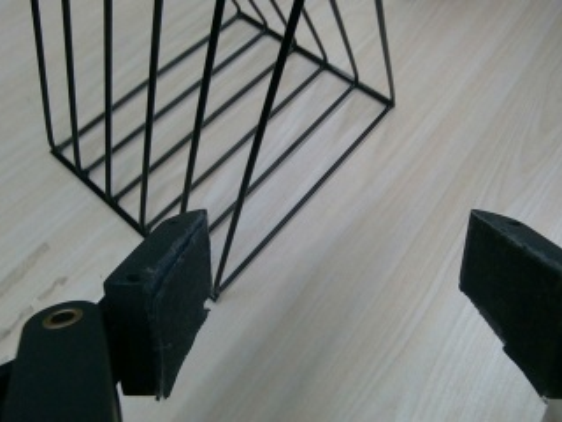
Input: What's the spatial distance between the wooden table near x=459, y=113 and point x=93, y=132?
(A) 17.3 cm
(B) 27.3 cm
Output: (B)
Input: Compare the depth of point x=294, y=305 and the wooden table near x=459, y=113. Which is farther?
(A) the wooden table near x=459, y=113
(B) point x=294, y=305
Output: (A)
Input: Tell me the distance from the viewpoint to point x=93, y=132.
(A) 28.7 cm
(B) 15.3 cm
Output: (A)
Input: please estimate depth for point x=513, y=276
(A) 5.3 cm
(B) 11.3 cm
(C) 3.6 cm
(D) 7.7 cm
Output: (D)
Input: Distance of point x=83, y=331 from the lens?
(A) 12.8 cm
(B) 6.3 cm
Output: (B)
Input: Measure the straight-line distance from point x=146, y=181 to point x=513, y=276.
(A) 20.2 cm
(B) 12.2 cm
Output: (A)
Input: Of point x=134, y=294 and point x=146, y=181, which is a longer way from the camera?
(A) point x=146, y=181
(B) point x=134, y=294
Output: (A)
Input: How far off is point x=345, y=48 from whoever took this picture?
(A) 111.9 cm
(B) 31.5 cm
(C) 59.4 cm
Output: (B)
